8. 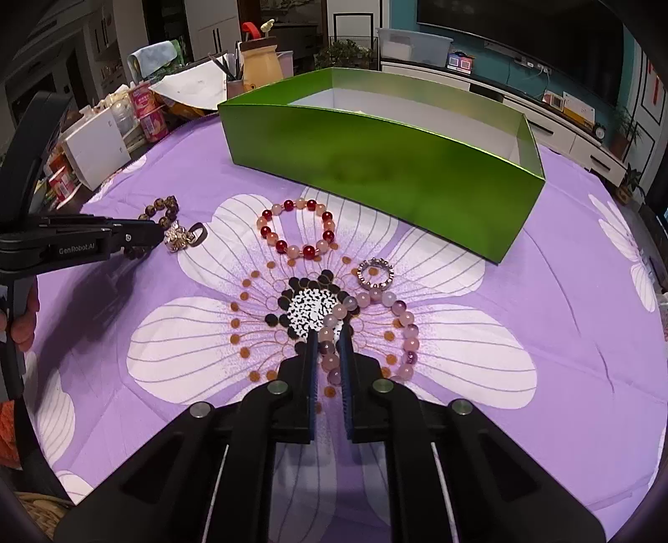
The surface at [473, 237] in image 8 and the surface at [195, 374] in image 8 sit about 0.19 m from each other.
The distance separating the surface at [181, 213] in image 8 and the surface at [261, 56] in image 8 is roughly 0.30 m.
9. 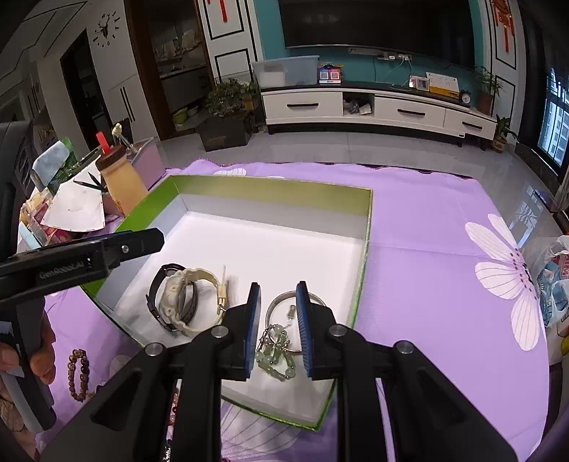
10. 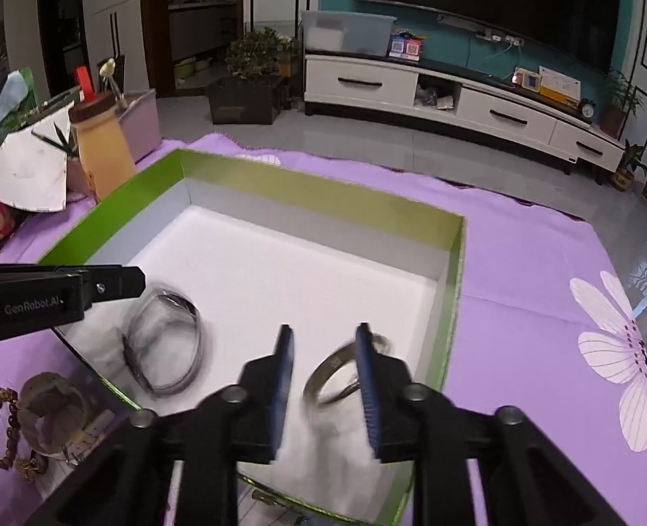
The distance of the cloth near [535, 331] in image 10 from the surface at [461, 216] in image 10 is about 0.13 m.
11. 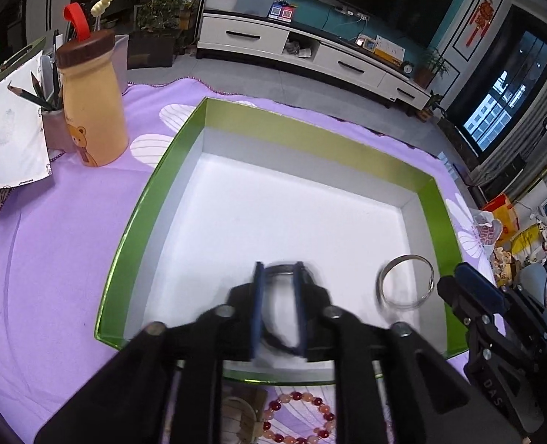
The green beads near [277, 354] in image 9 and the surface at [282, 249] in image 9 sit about 0.12 m from each other.
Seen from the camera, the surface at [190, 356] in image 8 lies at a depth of 0.13 m.
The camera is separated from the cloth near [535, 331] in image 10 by 0.23 m.
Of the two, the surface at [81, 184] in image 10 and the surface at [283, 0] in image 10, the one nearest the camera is the surface at [81, 184] in image 10.
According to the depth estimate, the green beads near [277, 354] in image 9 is 0.17 m from the camera.
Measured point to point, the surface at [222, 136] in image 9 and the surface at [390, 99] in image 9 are 1.30 m apart.
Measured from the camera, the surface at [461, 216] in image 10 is 0.21 m away.
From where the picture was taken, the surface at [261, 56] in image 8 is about 0.29 m away.
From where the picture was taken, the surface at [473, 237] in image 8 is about 0.15 m away.
